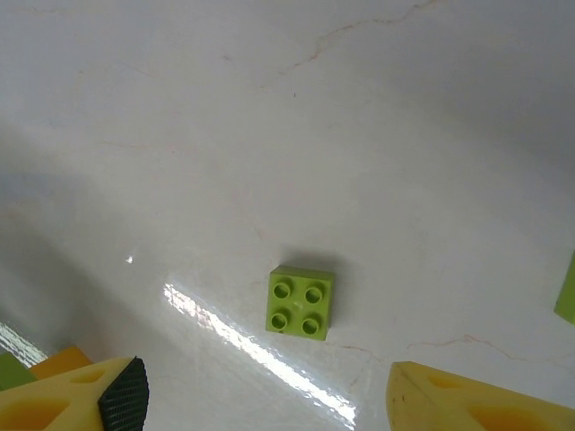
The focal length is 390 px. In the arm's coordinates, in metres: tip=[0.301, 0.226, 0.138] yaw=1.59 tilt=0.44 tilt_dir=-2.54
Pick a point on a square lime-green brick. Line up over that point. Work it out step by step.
Square lime-green brick: at (300, 292)
Spot straight below the gripper: (319, 284)
Error right in the image ≈ -0.009 m
Error up in the image ≈ -0.005 m
Image right, in the arm's axes = (cos(yaw), sin(yaw)) = (cos(1.59), sin(1.59)) = (-0.019, 1.000)
Image up, in the arm's axes = (-sin(yaw), cos(yaw)) = (-1.000, -0.019)
Move = error right × image right + error up × image up = -0.009 × (-0.019, 1.000) + (-0.005) × (-1.000, -0.019) = (0.005, -0.009) m
Target = tip + move = (0.301, 0.226) + (0.005, -0.009) = (0.306, 0.217) m
Length of the move = √(0.005² + (-0.009)²) = 0.010 m
Lined up before moving (within 0.02 m)? 0.010 < 0.02, so yes
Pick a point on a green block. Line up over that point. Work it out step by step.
Green block: at (5, 369)
Spot straight below the gripper: (319, 284)
Error right in the image ≈ -0.170 m
Error up in the image ≈ -0.053 m
Image right, in the arm's axes = (cos(yaw), sin(yaw)) = (cos(1.59), sin(1.59)) = (-0.019, 1.000)
Image up, in the arm's axes = (-sin(yaw), cos(yaw)) = (-1.000, -0.019)
Move = error right × image right + error up × image up = -0.170 × (-0.019, 1.000) + (-0.053) × (-1.000, -0.019) = (0.056, -0.169) m
Target = tip + move = (0.301, 0.226) + (0.056, -0.169) = (0.357, 0.057) m
Length of the move = √(0.056² + (-0.169)²) = 0.178 m
Lined up before moving (within 0.02 m)? 0.178 ≥ 0.02, so no
